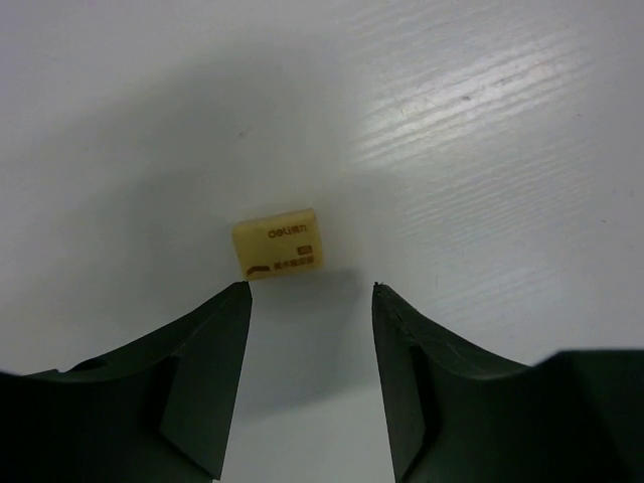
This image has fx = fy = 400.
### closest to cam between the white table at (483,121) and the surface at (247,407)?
white table at (483,121)

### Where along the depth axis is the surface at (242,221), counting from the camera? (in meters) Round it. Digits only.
0.16

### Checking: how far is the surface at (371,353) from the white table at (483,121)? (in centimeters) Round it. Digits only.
11

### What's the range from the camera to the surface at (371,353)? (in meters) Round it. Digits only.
0.17

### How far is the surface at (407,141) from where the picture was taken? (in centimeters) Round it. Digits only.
15

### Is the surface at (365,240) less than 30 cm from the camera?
yes

